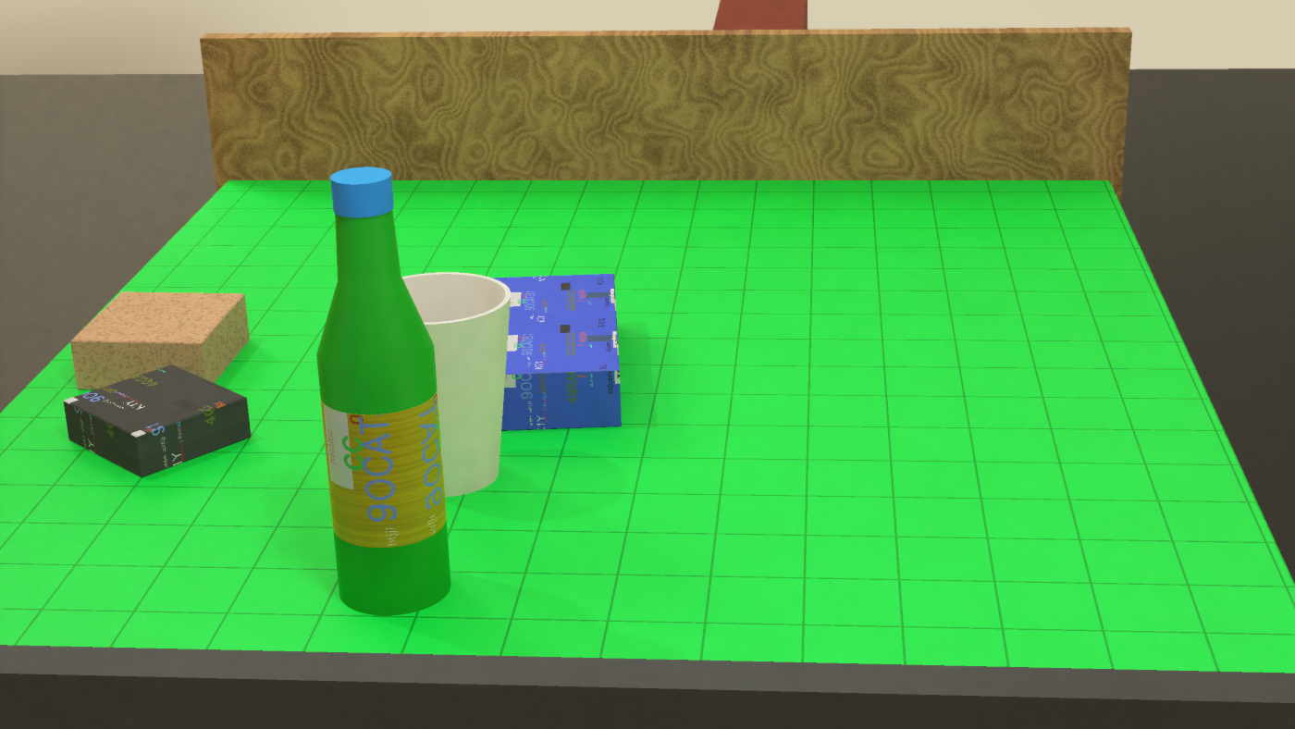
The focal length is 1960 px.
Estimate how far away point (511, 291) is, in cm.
137.2
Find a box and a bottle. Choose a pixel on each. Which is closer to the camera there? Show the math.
Box: at (561, 353), depth ≈ 126.0 cm
Bottle: at (380, 414), depth ≈ 98.6 cm
Depths: 98.6 < 126.0
Closer: bottle
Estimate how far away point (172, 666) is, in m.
0.71
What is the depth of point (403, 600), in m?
1.03
